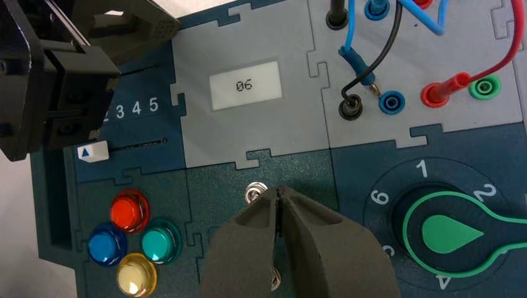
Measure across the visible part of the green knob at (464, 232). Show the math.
Physical size ≈ 3.9 cm
Edge pixels: (446, 276), (478, 200)
Size in the image = √((478 - 446)² + (276 - 200)²) = 82 px
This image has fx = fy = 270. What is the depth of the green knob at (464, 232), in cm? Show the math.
Depth = focal length · physical size / size in the image = 270 · 3.9 / 82 = 12.8 cm
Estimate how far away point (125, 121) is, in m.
0.197
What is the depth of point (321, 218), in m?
0.094
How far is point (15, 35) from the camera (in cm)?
7.0
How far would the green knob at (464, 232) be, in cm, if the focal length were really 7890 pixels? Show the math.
Depth = focal length · physical size / size in the image = 7890 · 3.9 / 82 = 375.3 cm
